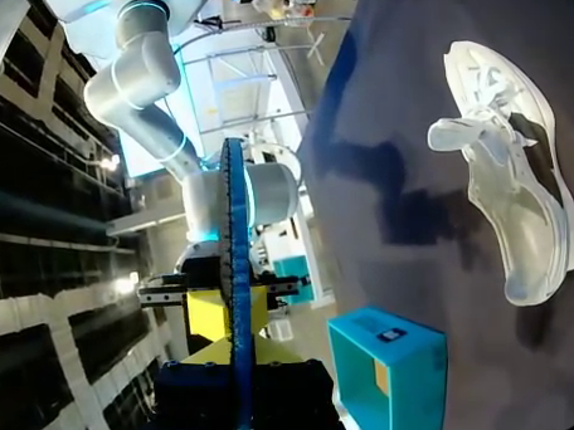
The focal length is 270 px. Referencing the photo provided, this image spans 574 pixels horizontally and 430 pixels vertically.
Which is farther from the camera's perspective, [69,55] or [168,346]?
[168,346]

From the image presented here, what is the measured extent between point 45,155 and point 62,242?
5.594 feet

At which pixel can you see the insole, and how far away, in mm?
(238, 253), 91 mm

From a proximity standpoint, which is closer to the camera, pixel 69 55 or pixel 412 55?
pixel 412 55

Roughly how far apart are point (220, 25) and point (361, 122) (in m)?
2.794

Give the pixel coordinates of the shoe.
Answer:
(510,177)

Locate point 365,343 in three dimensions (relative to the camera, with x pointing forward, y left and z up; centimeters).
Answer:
(49.4, -17.3, -26.2)

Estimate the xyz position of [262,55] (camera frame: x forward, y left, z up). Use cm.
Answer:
(300.3, 23.7, 206.7)

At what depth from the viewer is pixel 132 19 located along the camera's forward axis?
390mm

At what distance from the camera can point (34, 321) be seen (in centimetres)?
246.2

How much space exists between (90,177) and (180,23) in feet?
18.689

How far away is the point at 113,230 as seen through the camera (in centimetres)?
515.8

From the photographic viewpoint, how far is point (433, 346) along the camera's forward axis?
0.398 meters

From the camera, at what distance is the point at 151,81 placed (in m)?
0.380

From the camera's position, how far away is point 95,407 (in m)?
3.025

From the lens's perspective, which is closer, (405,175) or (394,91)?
(394,91)

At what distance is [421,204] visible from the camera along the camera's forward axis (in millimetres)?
449

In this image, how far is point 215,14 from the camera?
2290mm

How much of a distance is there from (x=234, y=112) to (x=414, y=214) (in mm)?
3806
